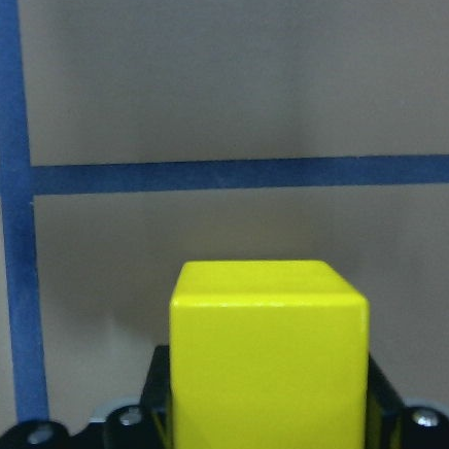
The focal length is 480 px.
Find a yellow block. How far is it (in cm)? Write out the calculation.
Position in the image: (269, 335)
Endpoints: (171, 362), (367, 362)
Apparent size = 367 - 171 = 196 px
Physical size ~ 5.2 cm
Depth = focal length * physical size / apparent size = 480 * 5.2 / 196 = 12.7 cm
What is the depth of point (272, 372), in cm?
12.7
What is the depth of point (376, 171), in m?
0.172
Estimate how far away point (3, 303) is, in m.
0.172
